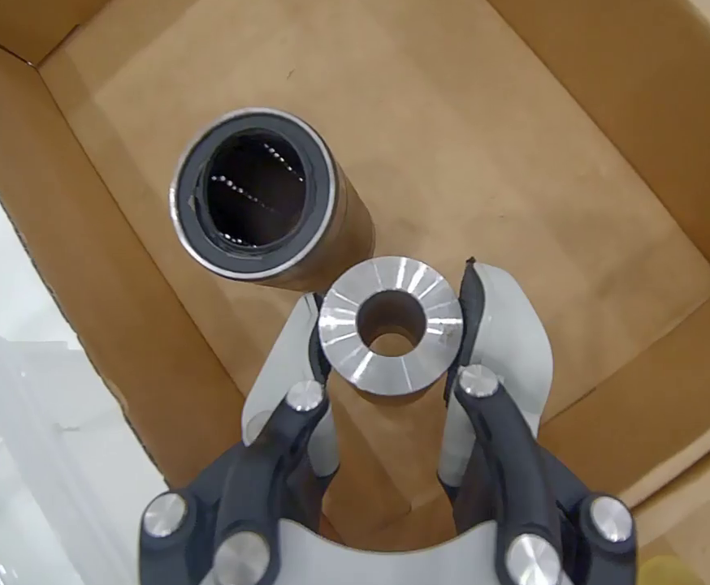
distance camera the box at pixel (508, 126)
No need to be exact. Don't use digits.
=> sixteen centimetres
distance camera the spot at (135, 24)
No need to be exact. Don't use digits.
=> twenty centimetres
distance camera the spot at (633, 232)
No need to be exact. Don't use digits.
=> fifteen centimetres
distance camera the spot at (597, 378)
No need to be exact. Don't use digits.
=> fifteen centimetres
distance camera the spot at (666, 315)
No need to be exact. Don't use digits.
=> fourteen centimetres
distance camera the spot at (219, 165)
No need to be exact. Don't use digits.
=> twelve centimetres
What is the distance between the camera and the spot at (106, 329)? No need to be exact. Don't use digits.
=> fourteen centimetres
